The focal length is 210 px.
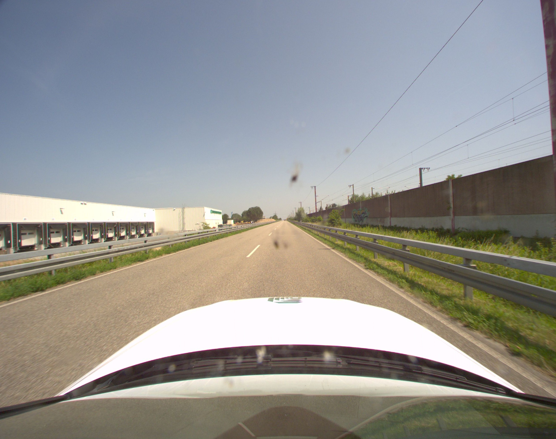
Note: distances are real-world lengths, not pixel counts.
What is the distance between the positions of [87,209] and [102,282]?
169 feet

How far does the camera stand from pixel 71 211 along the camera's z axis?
39224 millimetres

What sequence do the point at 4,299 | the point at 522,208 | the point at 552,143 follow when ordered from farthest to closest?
the point at 522,208
the point at 552,143
the point at 4,299

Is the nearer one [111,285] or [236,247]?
[111,285]

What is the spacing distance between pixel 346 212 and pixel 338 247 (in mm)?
25599

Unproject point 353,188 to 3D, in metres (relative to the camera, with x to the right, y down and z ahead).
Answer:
(23.19, -9.39, 67.38)

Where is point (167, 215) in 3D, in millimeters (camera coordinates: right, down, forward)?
(-37242, -1039, 67525)

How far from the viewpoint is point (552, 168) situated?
309 inches

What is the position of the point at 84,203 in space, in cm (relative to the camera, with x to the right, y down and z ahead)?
(-3992, -288, 4206)

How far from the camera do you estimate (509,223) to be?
948cm

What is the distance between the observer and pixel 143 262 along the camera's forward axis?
8226 mm

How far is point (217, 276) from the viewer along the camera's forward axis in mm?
5609

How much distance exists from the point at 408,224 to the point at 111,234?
6000cm

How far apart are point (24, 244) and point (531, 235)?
54.8 meters

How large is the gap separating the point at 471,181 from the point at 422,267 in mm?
10174

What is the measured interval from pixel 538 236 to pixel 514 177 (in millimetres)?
2605

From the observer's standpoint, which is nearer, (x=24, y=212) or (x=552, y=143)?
(x=552, y=143)

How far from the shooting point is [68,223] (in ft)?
125

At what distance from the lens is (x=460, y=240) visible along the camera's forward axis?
8678mm

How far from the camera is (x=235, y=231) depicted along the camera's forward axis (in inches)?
1120

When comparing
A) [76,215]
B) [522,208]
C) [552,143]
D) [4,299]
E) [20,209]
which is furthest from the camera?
[76,215]

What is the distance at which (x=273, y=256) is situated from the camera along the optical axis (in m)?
8.74

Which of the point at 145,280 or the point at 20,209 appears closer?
the point at 145,280
